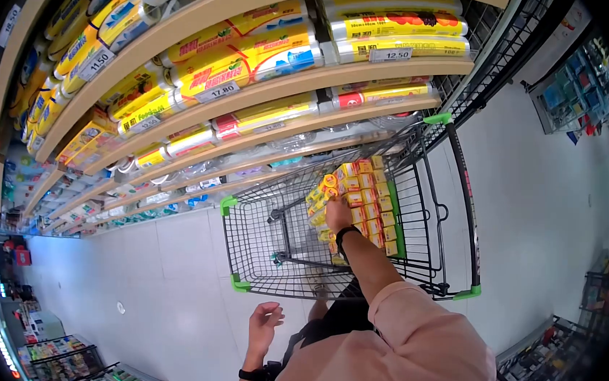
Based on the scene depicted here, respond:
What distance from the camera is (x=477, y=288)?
17.10 inches

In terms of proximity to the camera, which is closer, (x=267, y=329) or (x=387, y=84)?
(x=267, y=329)

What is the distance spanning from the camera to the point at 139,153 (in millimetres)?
630

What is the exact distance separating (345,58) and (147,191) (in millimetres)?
1097

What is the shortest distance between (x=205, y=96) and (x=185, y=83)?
6.3 centimetres

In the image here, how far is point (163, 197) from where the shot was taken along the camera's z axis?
1118 millimetres

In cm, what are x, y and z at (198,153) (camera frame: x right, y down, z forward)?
(-34.5, -12.3, 67.0)

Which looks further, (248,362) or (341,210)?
(341,210)

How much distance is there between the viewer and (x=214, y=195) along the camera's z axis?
1331 mm

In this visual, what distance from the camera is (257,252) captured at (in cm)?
102.1

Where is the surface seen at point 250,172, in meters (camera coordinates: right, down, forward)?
(-0.253, -0.086, 1.022)

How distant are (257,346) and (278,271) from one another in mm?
607

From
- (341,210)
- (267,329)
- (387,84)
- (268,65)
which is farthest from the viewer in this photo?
(341,210)

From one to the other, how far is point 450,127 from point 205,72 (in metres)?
0.632

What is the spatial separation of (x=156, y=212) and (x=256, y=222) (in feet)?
3.067

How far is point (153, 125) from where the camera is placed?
42.8 centimetres

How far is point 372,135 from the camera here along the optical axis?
818 mm

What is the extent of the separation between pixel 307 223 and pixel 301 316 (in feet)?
2.368

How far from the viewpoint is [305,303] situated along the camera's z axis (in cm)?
143.1

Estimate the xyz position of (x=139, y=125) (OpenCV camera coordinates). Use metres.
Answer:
(-0.392, -0.156, 0.414)

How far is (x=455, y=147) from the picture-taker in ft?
1.672

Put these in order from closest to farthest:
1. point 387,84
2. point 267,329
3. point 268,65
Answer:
1. point 268,65
2. point 267,329
3. point 387,84
